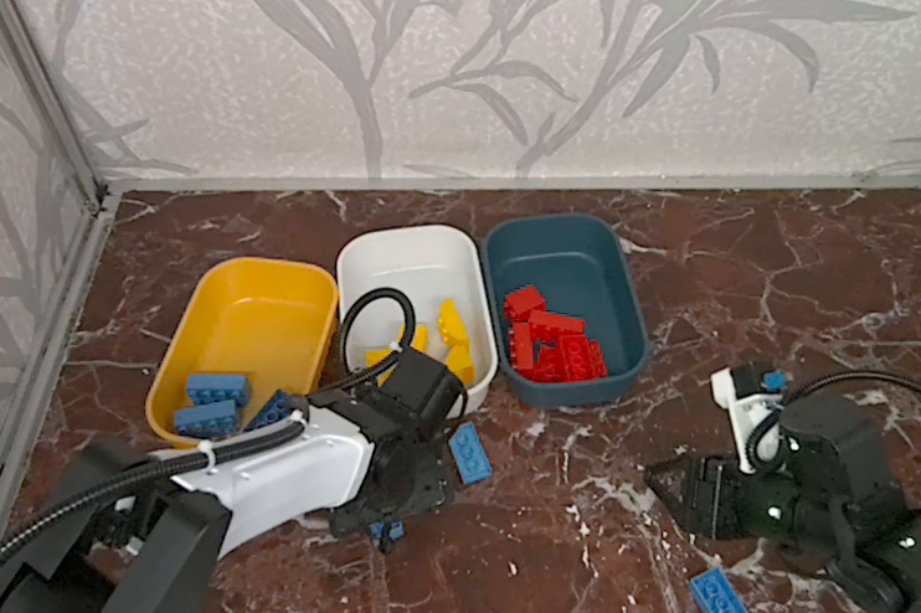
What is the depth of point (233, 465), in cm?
54.6
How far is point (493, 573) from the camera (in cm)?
89.8
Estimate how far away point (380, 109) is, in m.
1.182
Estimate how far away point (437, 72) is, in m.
1.140
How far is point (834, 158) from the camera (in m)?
1.251
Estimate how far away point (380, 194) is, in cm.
123.3
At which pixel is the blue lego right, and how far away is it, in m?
(713, 588), 0.867 m
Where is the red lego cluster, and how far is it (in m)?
(548, 346), 1.038 m
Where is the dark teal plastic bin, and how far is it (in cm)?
(584, 263), 113.6 cm
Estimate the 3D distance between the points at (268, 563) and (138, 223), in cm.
52.2
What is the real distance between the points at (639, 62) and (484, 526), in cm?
59.0
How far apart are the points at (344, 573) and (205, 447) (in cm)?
42.3
